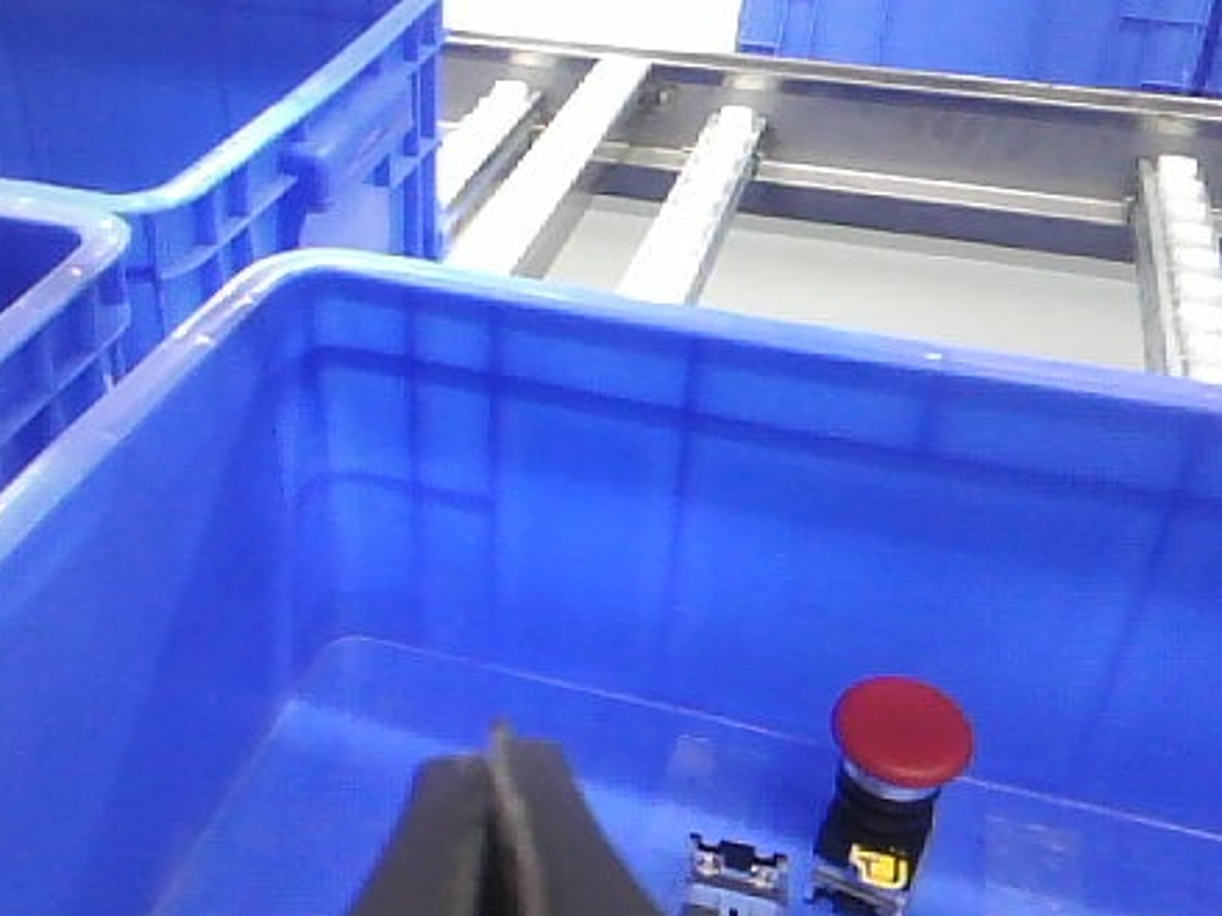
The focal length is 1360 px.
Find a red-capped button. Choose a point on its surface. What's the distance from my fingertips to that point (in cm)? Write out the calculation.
Where the fingertips would meet: at (491, 851), depth ≈ 11.7 cm
Red-capped button: at (903, 730), depth ≈ 37.5 cm
Ahead = object depth − fingertip depth = 37.5 − 11.7 = 25.8 cm
Right of the fingertips ≈ 11.4 cm
Down from the fingertips ≈ 3.7 cm
Total distance = √(ahead² + right² + down²) = √(25.8² + 11.4² + 3.7²) = 28.4 cm
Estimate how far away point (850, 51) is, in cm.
112.1
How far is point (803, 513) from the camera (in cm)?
41.3
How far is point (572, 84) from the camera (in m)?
0.940
